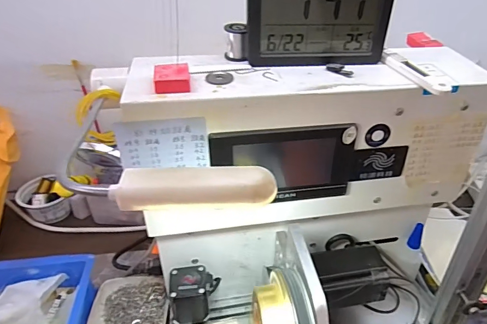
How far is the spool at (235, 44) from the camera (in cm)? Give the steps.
Edges: (235, 22), (236, 61)
Physical size ~ 3.9 cm
Size in the image = sqrt((236 - 235)**2 + (61 - 22)**2) = 39 px
Focal length ~ 380 px
Distance from the camera = focal length * physical size / size in the image = 380 * 3.9 / 39 = 38.0 cm
